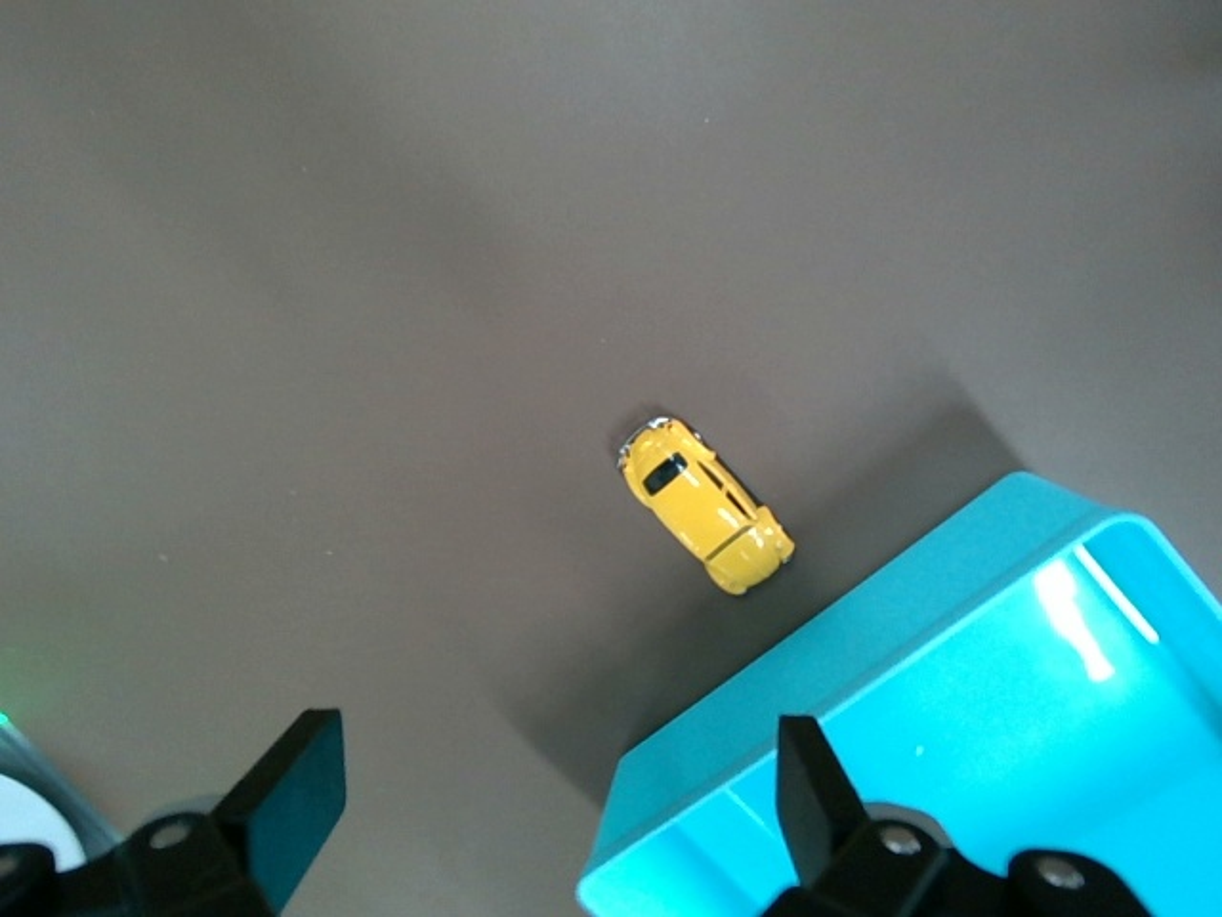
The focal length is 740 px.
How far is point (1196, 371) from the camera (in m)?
0.37
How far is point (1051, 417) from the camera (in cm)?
38.4
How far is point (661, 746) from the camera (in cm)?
43.3
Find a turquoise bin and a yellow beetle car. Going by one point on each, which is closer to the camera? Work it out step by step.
Turquoise bin: at (1016, 686), depth ≈ 42.7 cm
Yellow beetle car: at (676, 476), depth ≈ 38.4 cm
Compare the depths: 38.4 < 42.7
Closer: yellow beetle car
